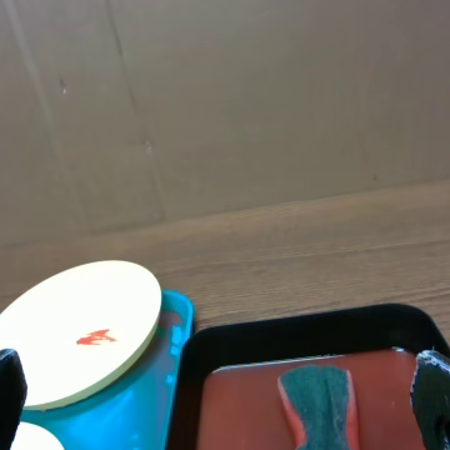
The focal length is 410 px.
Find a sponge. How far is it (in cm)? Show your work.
Position in the image: (315, 388)
Endpoints: (285, 413), (355, 404)
Span in the image = √((355 - 285)² + (413 - 404)²) = 71 px
Physical span ≈ 4.6 cm
Distance from the camera = focal length × physical span / span in the image = 410 × 4.6 / 71 = 26.6 cm
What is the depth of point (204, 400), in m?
0.31
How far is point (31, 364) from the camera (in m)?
0.39
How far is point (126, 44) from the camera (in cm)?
55.9
